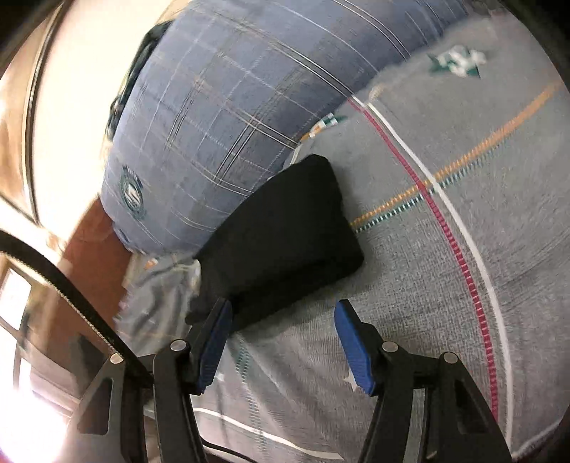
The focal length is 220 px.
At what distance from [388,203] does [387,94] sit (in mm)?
156

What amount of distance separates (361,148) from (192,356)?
0.23m

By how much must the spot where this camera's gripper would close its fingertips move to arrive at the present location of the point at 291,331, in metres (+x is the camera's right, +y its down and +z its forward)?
(0.008, 0.040, 0.058)

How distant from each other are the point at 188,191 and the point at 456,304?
550 millimetres

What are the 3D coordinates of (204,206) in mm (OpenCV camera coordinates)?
(-192, -98, 520)

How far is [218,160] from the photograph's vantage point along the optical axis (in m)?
0.44

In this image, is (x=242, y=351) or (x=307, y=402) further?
(x=242, y=351)

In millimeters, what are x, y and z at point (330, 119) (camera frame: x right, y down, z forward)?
(86, -220, 332)

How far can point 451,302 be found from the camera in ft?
0.31

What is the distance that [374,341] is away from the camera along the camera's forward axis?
7.9 cm

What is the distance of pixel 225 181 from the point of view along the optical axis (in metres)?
0.47

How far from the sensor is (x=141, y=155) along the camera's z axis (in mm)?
463

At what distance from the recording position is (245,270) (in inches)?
7.00

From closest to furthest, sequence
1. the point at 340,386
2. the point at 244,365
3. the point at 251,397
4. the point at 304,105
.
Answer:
the point at 340,386 → the point at 251,397 → the point at 244,365 → the point at 304,105

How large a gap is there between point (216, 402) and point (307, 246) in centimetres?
25.5

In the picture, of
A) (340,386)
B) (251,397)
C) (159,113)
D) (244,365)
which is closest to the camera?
(340,386)

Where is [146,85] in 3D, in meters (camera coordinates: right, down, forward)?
(-0.330, -0.392, 0.351)

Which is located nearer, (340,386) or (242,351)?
(340,386)

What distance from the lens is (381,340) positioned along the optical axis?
80 millimetres

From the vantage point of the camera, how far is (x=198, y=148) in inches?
16.94

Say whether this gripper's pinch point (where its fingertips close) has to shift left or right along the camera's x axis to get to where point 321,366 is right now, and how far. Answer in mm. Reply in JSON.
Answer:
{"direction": "right", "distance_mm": 30}

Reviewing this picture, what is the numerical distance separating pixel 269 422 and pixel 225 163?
1.512 feet

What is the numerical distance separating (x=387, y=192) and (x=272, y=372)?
189 millimetres

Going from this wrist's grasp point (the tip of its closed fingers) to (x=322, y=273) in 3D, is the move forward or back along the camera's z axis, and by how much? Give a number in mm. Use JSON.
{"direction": "forward", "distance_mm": 23}

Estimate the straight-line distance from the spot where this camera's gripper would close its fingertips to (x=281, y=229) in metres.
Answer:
0.06

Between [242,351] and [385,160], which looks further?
[242,351]

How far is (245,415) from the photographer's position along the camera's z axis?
187 millimetres
